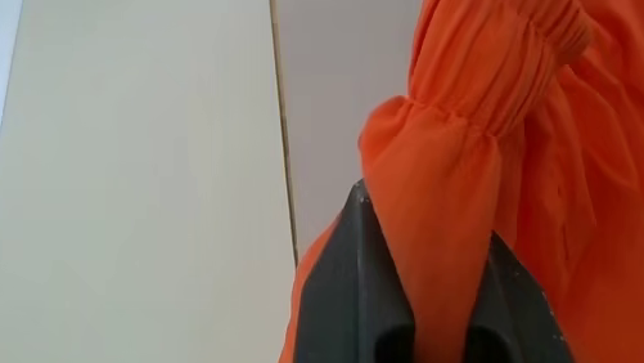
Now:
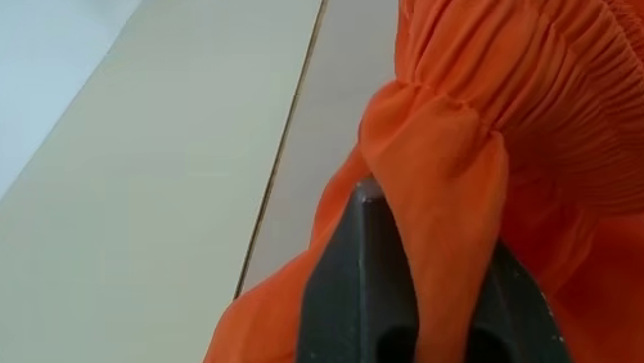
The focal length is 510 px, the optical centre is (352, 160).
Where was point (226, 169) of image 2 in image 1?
[221, 113]
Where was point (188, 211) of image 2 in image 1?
[198, 161]
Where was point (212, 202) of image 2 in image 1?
[220, 148]
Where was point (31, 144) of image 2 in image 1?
out of view
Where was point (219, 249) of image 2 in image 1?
[246, 192]
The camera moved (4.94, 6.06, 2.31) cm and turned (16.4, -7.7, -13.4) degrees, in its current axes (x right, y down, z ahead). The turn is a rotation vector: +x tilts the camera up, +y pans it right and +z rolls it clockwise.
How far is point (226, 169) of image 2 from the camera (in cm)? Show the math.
In image 1: (221, 113)
Lens distortion: small
Corrected for the turn = (221, 113) rotated by (-16.4, 7.7, 13.4) degrees = (288, 238)
Shift in y = 238 - 169 = 69 px
Pixels from centre = 238 - 160 = 78 px
Depth = (focal length · move down - pixels from centre · move ahead) / shift = (510 · 6.06 - 78 · 2.31) / 69 = (3090.6 - 180.18) / 69 = 2910.42 / 69 = 42.2 cm
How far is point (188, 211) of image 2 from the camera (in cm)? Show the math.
In image 1: (198, 161)
Lens distortion: small
Corrected for the turn = (198, 161) rotated by (-16.4, 7.7, 13.4) degrees = (253, 279)
Shift in y = 279 - 211 = 68 px
Pixels from centre = 279 - 160 = 119 px
Depth = (focal length · move down - pixels from centre · move ahead) / shift = (510 · 6.06 - 119 · 2.31) / 68 = (3090.6 - 274.89) / 68 = 2815.71 / 68 = 41.4 cm
